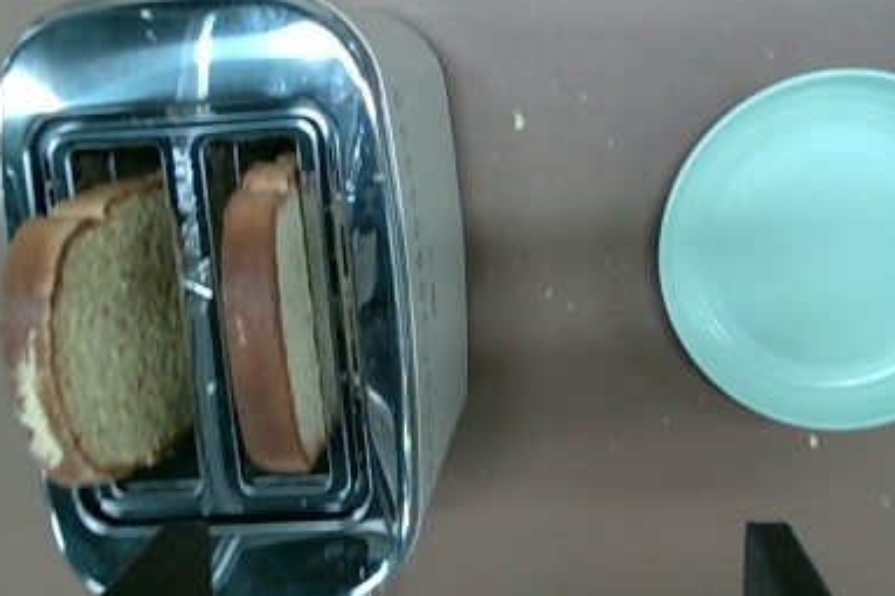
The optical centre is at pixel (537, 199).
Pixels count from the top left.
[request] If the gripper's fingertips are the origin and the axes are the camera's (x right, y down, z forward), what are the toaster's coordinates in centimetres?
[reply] (-12.0, -10.6, 16.5)
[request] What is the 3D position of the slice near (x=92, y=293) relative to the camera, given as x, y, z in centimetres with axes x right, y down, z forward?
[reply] (-15.7, 3.3, 31.7)
